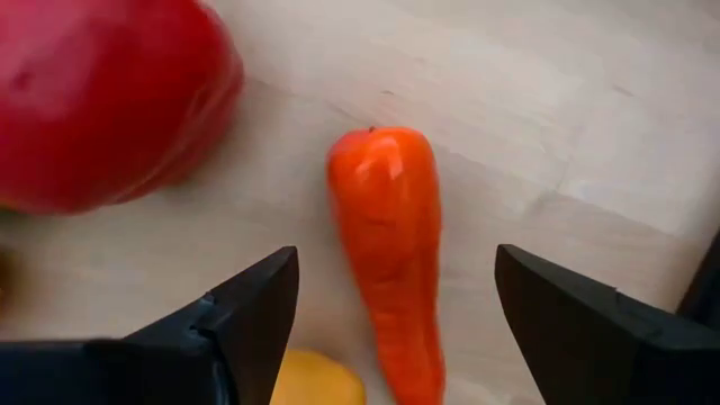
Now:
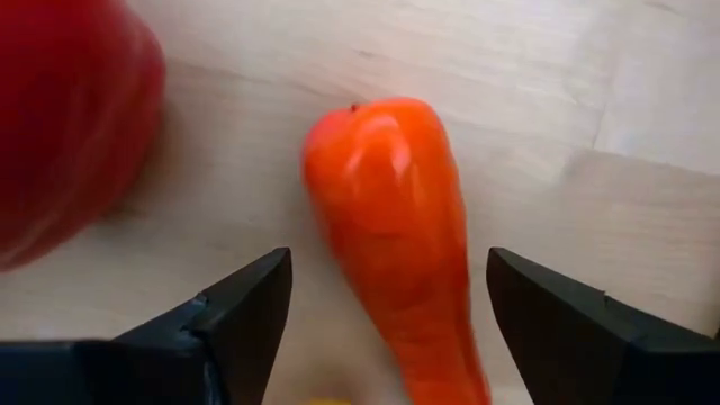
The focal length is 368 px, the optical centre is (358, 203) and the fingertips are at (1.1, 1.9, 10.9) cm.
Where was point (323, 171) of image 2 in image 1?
[341, 170]
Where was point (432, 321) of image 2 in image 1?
[403, 295]
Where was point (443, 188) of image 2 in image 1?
[427, 198]
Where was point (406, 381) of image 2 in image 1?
[378, 344]
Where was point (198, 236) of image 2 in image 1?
[241, 209]
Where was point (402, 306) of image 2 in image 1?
[382, 279]
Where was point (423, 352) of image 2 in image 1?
[394, 320]
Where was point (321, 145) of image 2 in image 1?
[342, 153]
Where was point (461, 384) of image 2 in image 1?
[420, 352]
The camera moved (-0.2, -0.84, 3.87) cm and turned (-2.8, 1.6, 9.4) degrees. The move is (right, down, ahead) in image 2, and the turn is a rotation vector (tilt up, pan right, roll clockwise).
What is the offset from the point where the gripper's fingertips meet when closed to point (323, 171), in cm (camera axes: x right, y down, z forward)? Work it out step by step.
Match in image 1: (341, 170)
Lens distortion: small, but there's too little parallax to triangulate reliably
Depth ~ 10.2 cm
Right of the camera = (x - centre x) * depth / focal length = (323 - 358) * 10.2 / 368 = -1.0 cm
Down from the camera = (y - centre y) * depth / focal length = (171 - 203) * 10.2 / 368 = -0.9 cm
Offset = (right, down, depth) - fingertips = (-1.0, -0.9, 10.2) - (1.1, 1.9, 10.9) = (-2.1, -2.8, -0.7) cm
Between the fingers? no
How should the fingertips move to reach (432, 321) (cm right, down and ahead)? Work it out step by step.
Match in image 1: (403, 295)
Lens distortion: small
Corrected for the turn = (403, 295) rotated by (2.8, -1.6, -9.4) degrees = (405, 268)
Parallax in y = 268 - 321 = -53 px
Pixels from centre = 268 - 203 = 65 px
Depth = (focal length * move down - pixels from centre * move ahead) / parallax = (368 * (-0.84) - 65 * 3.87) / (-53) = (-309.12 - 251.55) / (-53) = -560.67 / (-53) = 10.6 cm
Right of the camera = (x - centre x) * depth / focal length = (432 - 358) * 10.6 / 368 = 2.1 cm
Down from the camera = (y - centre y) * depth / focal length = (321 - 203) * 10.6 / 368 = 3.4 cm
Offset = (right, down, depth) - fingertips = (2.1, 3.4, 10.6) - (1.1, 1.9, 10.9) = (1.0, 1.5, -0.3) cm
Between the fingers? maybe
